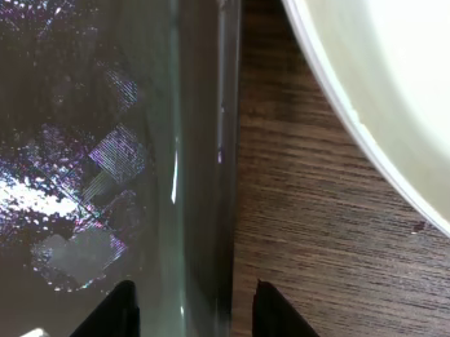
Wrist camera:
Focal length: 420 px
- Which gripper-frame move puts the fingers right at the white plate at <432, 60> (cm)?
- right by 4.4 centimetres, up by 5.4 centimetres and forward by 0.6 centimetres
